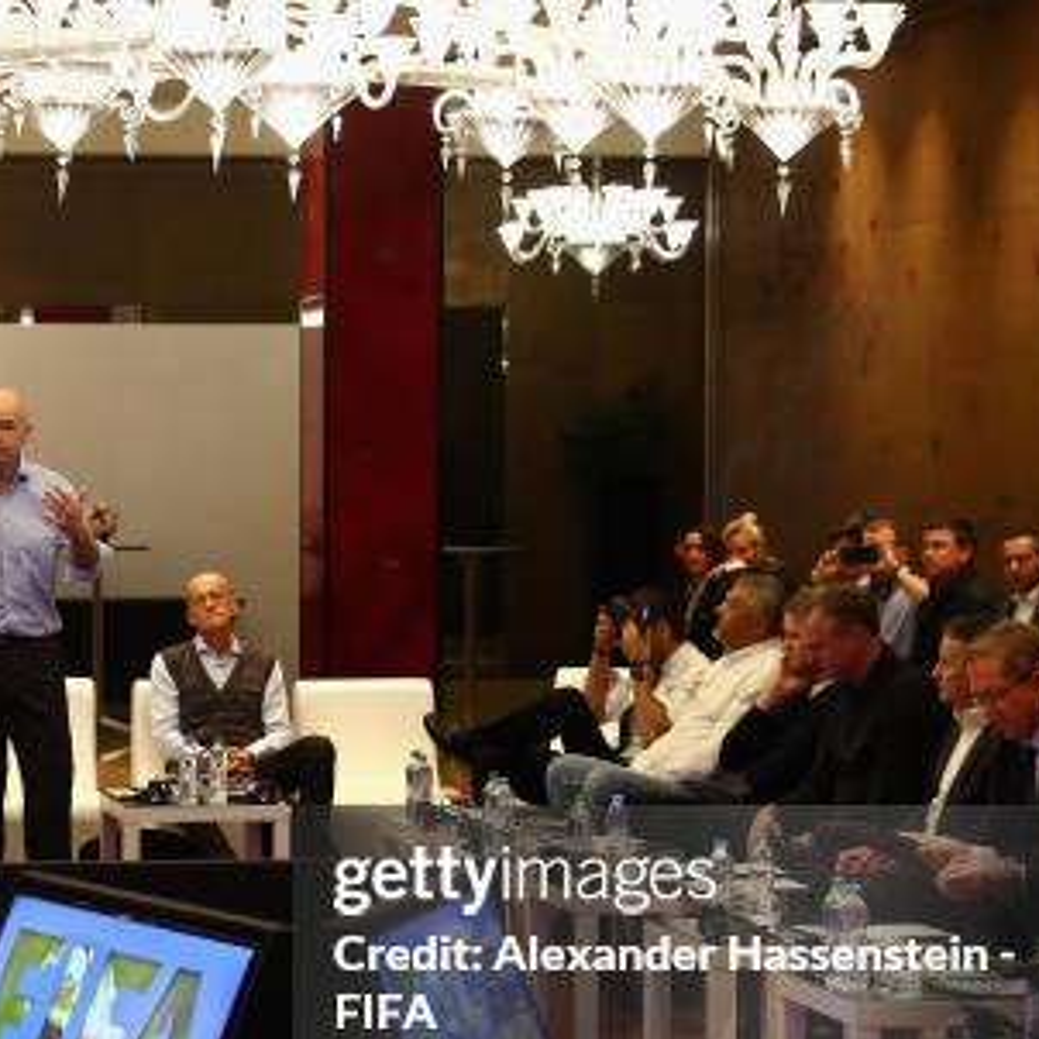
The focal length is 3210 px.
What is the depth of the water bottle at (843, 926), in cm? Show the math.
Endpoints: (845, 876), (847, 989)
Physical size ≈ 24.0 cm
Apparent size = √((847 - 845)² + (989 - 876)²) = 113 px
Depth = focal length × physical size / apparent size = 3210 × 24.0 / 113 = 681.8 cm
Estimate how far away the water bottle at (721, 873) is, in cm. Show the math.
Endpoints: (720, 838), (717, 909)
Physical size ≈ 17.0 cm
Apparent size = √((720 - 717)² + (909 - 838)²) = 71 px
Depth = focal length × physical size / apparent size = 3210 × 17.0 / 71 = 768.6 cm
